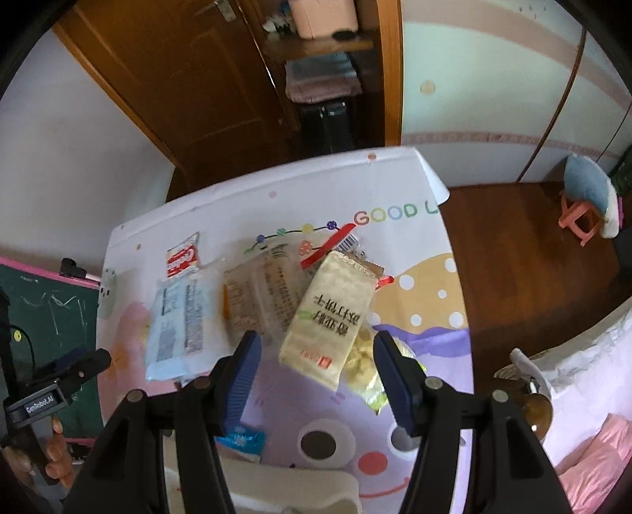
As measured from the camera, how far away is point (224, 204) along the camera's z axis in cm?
35.0

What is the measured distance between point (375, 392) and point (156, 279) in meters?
0.366

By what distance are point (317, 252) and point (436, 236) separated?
0.147m

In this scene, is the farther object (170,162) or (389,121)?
(170,162)

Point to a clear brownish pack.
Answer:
[261, 297]

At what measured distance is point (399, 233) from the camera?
10.89 inches

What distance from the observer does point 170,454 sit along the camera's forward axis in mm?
226

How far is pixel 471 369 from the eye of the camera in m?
0.213

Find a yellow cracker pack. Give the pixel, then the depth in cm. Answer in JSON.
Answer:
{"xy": [332, 316], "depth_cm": 20.6}

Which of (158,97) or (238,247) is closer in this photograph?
(238,247)

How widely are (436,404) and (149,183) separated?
5.215 ft

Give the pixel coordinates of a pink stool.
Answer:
[581, 222]

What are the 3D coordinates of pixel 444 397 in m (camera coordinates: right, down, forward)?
(0.044, 0.043, 0.067)

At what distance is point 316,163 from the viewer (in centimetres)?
33.4

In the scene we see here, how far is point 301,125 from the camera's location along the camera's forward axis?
0.910 metres

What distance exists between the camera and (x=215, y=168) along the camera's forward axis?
1.343 meters

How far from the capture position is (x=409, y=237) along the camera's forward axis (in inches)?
10.73

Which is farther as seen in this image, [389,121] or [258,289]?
[389,121]

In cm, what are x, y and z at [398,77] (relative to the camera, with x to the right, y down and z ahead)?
(21.7, -51.5, 45.7)

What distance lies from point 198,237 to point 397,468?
1.367 ft
